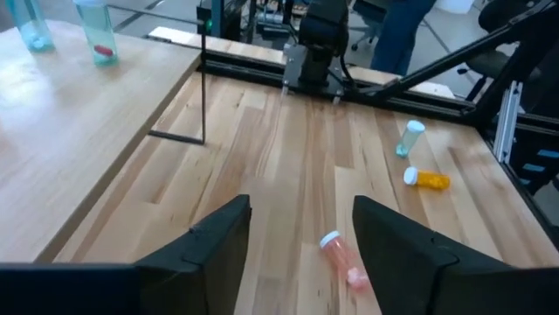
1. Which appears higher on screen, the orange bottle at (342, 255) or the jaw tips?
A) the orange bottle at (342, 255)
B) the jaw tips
B)
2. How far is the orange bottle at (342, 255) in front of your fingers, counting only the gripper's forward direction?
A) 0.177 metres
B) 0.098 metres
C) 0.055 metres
A)
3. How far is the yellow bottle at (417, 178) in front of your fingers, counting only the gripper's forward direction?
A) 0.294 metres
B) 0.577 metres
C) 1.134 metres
A)
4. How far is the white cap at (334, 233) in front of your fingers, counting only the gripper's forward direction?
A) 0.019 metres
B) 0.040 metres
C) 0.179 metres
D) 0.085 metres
C)
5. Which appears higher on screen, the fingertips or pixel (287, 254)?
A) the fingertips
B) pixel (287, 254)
A)
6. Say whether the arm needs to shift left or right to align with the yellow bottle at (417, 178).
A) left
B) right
B)
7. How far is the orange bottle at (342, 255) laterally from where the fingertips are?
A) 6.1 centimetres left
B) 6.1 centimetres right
B)
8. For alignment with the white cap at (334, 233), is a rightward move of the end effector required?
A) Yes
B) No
A)
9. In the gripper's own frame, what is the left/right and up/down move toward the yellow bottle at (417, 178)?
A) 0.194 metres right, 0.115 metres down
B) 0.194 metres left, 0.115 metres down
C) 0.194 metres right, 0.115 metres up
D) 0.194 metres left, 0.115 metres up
A)
